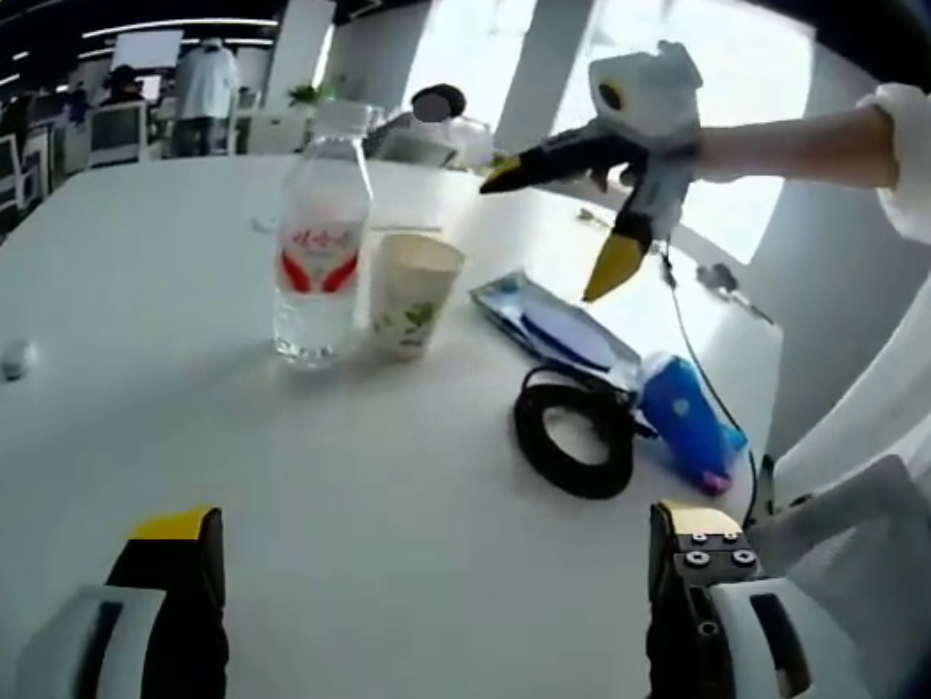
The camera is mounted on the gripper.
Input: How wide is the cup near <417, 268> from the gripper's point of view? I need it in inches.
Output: Something like 2.2 inches.
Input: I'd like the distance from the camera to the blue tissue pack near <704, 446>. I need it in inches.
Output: About 9.7 inches from the camera.
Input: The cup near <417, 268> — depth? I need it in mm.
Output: Estimated at 245 millimetres.
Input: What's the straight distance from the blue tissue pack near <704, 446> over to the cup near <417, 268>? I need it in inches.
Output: Around 10.9 inches, point to point.
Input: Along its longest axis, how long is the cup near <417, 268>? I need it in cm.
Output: I'd guess 9.9 centimetres.
